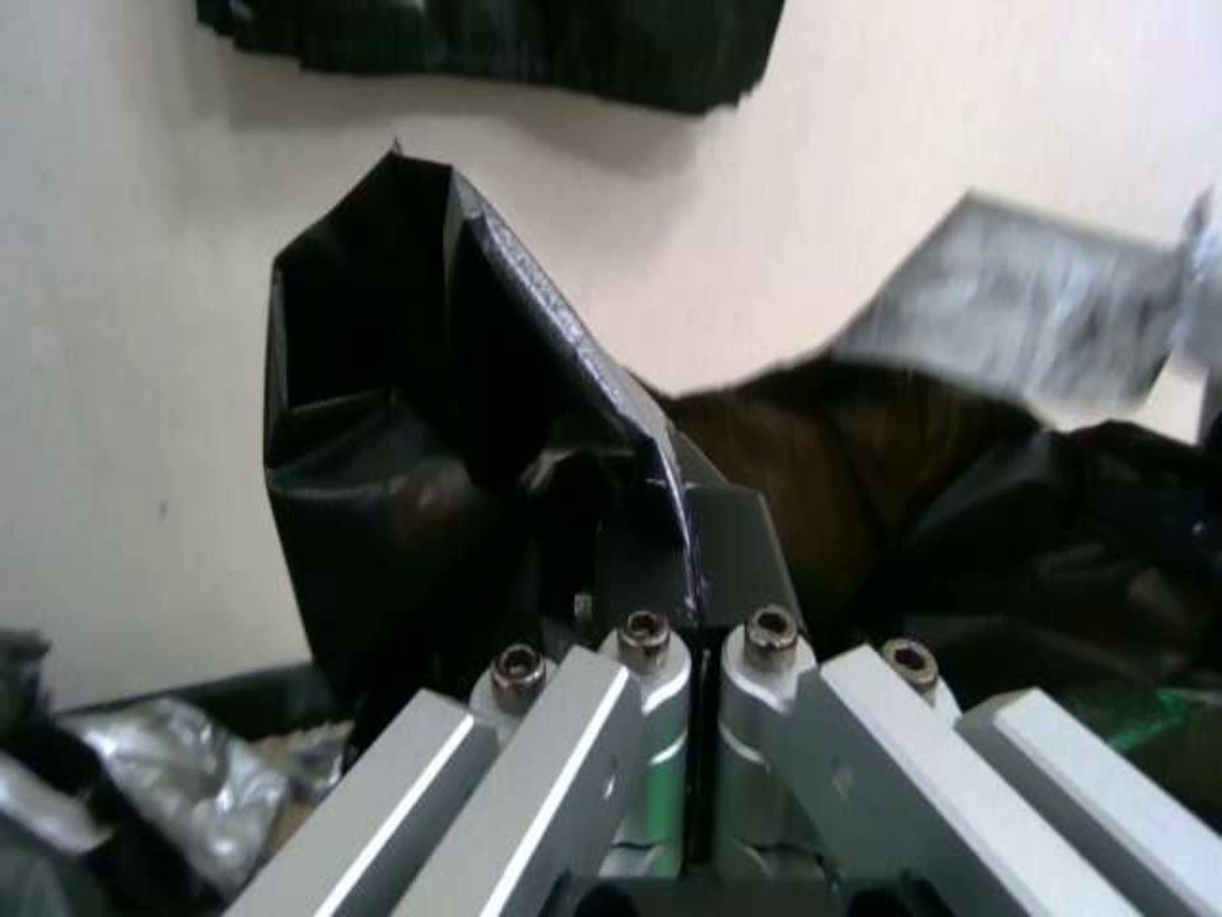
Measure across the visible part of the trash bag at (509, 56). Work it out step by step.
Actual size ≈ 27.8 cm
Opposite edges: (294, 56), (768, 56)
Size in the image = 768 - 294 = 474 px
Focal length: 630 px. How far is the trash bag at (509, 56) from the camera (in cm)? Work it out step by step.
Depth = focal length · actual size / size in the image = 630 · 27.8 / 474 = 36.9 cm
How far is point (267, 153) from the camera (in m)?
0.35
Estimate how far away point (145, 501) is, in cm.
39.8
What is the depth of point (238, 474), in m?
0.41
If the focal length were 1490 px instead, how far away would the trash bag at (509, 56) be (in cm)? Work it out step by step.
Depth = focal length · actual size / size in the image = 1490 · 27.8 / 474 = 87.4 cm
